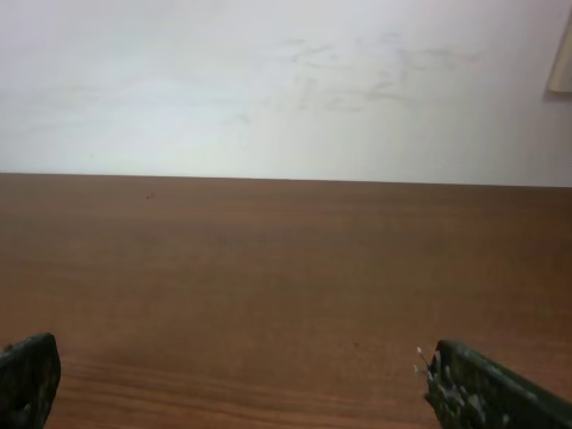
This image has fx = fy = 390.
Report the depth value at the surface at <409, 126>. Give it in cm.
Roughly 58.8 cm from the viewpoint.
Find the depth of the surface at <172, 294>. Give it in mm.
Maybe 377 mm.
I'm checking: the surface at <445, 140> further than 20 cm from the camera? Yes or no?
yes
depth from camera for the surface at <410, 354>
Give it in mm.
Roughly 323 mm from the viewpoint.
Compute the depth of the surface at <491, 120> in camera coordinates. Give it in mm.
Its depth is about 579 mm.
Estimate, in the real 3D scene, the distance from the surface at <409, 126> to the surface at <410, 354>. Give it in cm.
roughly 36.8 cm
